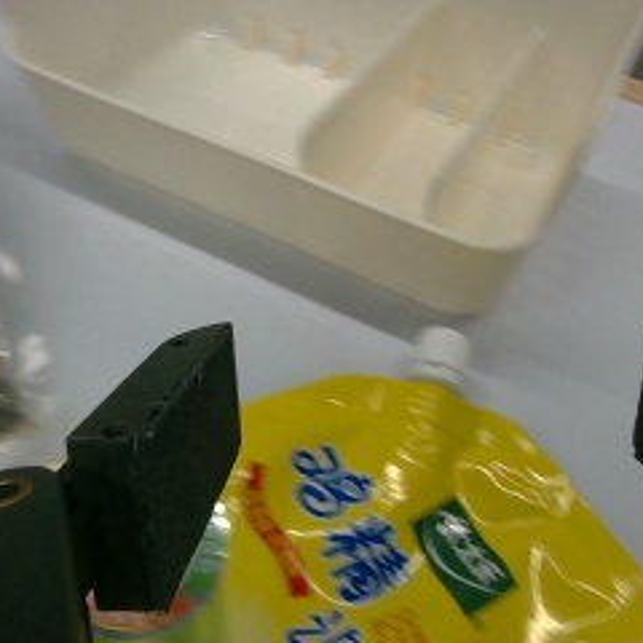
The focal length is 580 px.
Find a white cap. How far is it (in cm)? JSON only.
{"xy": [440, 346], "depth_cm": 19.8}
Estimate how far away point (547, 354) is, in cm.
22.9
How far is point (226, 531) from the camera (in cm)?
15.9
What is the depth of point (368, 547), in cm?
16.6
